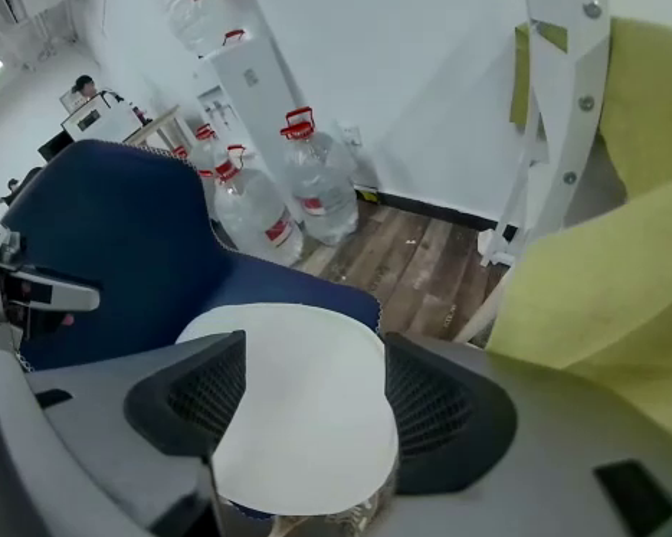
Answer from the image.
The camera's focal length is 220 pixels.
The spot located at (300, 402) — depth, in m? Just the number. 0.288
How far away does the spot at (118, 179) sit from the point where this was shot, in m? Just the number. 0.252
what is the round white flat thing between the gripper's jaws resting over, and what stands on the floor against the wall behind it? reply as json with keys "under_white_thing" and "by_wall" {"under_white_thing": "dark blue chair", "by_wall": "large clear plastic bottles"}
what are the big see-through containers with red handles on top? they're large plastic water bottles.
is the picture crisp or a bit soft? it's a bit soft, with fine details looking smeared.
